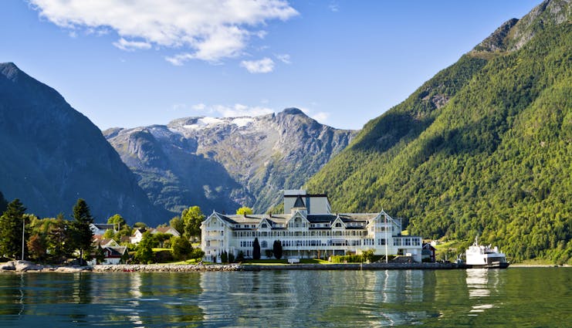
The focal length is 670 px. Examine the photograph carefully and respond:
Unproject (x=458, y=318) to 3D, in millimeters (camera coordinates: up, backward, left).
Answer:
(-11528, -50031, -12853)

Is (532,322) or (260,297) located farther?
(260,297)

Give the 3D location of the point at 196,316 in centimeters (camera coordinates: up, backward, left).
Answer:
(-1174, -5175, 692)

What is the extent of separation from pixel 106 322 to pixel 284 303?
58.1ft

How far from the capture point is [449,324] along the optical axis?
1848 inches

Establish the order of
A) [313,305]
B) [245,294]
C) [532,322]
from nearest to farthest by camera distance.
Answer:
[532,322], [313,305], [245,294]

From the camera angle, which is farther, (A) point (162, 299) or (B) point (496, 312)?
(A) point (162, 299)

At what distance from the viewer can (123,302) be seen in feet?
207

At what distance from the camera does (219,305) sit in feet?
195

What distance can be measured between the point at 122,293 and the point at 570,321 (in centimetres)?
4590

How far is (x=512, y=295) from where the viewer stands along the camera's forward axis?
69062 mm

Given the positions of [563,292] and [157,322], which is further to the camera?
[563,292]

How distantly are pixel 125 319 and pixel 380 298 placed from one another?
85.3ft

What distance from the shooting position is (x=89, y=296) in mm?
69312

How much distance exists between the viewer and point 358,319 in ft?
162

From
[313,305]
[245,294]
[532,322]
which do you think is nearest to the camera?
[532,322]

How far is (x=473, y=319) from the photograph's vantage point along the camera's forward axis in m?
49.1

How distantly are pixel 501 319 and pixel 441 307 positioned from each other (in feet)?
27.1

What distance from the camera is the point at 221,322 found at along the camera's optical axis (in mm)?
47969

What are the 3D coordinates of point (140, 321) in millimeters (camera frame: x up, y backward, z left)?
(-11523, -49031, 10619)

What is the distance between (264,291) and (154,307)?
19465mm

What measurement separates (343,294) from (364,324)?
913 inches

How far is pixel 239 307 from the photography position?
57438 millimetres
